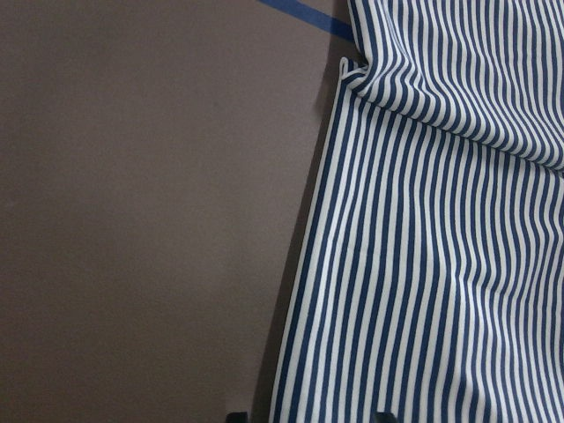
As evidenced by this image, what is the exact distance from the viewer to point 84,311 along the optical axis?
154 mm

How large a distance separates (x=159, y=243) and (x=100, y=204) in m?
0.03

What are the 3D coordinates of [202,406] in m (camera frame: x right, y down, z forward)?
(-0.031, 0.075, 0.160)

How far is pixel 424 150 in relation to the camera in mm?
212

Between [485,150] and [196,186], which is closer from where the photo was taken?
[196,186]

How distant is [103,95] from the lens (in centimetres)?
17.3

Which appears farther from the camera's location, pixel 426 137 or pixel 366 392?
pixel 426 137

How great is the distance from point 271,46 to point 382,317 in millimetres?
140

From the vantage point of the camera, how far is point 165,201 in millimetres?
171

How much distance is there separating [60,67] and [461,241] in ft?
0.65

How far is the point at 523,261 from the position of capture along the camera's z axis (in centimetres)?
21.3

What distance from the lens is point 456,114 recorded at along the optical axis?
0.21 meters

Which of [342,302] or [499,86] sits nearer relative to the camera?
[342,302]

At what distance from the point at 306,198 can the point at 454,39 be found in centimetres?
13.0

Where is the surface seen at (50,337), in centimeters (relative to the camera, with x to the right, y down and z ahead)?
(-8.5, 4.5, 14.9)

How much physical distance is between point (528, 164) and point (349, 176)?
110mm

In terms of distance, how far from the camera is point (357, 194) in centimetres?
19.5

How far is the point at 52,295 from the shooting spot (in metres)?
0.15

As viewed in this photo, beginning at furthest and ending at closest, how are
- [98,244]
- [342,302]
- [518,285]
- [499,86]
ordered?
[499,86] > [518,285] > [342,302] > [98,244]

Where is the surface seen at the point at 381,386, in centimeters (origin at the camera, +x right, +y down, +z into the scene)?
(4.3, 7.6, 18.0)

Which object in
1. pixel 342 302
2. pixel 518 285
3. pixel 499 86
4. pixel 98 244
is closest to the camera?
pixel 98 244

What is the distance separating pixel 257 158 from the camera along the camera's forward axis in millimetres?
187

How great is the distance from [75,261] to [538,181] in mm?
235
